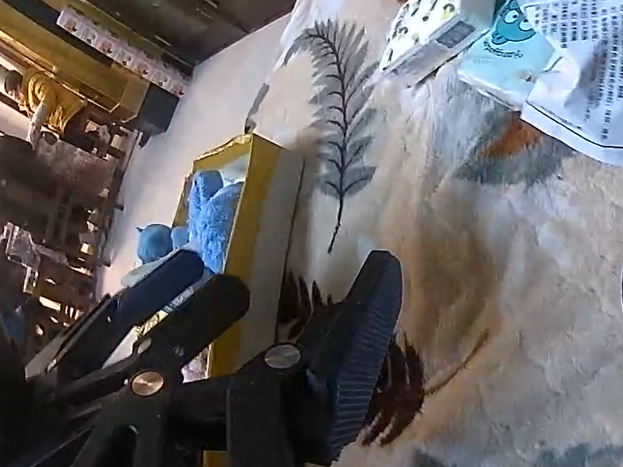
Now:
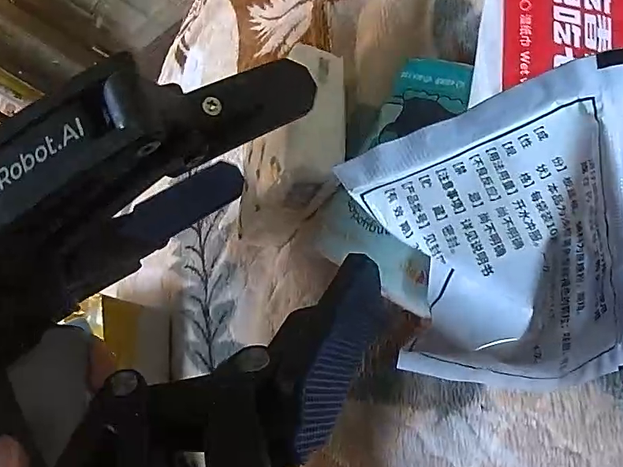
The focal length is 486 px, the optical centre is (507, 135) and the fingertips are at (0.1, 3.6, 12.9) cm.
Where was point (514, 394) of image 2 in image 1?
[580, 163]
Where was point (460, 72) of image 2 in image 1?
out of view
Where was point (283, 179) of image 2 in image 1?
[455, 17]
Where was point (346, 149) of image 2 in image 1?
[494, 8]
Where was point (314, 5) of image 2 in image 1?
out of view
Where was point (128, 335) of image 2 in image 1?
[267, 170]
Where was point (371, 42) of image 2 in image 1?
out of view
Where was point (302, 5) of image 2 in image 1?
out of view
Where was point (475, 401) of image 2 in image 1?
[553, 173]
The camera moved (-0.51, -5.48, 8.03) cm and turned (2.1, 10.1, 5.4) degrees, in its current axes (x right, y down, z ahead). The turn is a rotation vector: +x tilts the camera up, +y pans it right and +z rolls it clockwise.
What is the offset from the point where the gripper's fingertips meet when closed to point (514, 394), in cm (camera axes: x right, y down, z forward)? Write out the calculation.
Match in image 1: (580, 163)
Lens distortion: too large to triangulate
Depth: about 12.5 cm
Right of the camera: about 0.2 cm
Down from the camera: about 7.4 cm
From the fingertips = (right, down, depth) - fingertips = (0.2, 7.4, 12.5) - (0.1, 3.6, 12.9) = (0.1, 3.8, -0.4) cm
Between the fingers? no
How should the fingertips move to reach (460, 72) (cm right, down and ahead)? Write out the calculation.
Match in image 1: out of view, so can't triangulate
Depth: about 15.4 cm
Right of the camera = (x - centre x) * depth / focal length = (460 - 507) * 15.4 / 486 = -1.5 cm
Down from the camera = (y - centre y) * depth / focal length = (72 - 135) * 15.4 / 486 = -2.0 cm
From the fingertips = (right, down, depth) - fingertips = (-1.5, -2.0, 15.4) - (0.1, 3.6, 12.9) = (-1.6, -5.6, 2.5) cm
Between the fingers? no
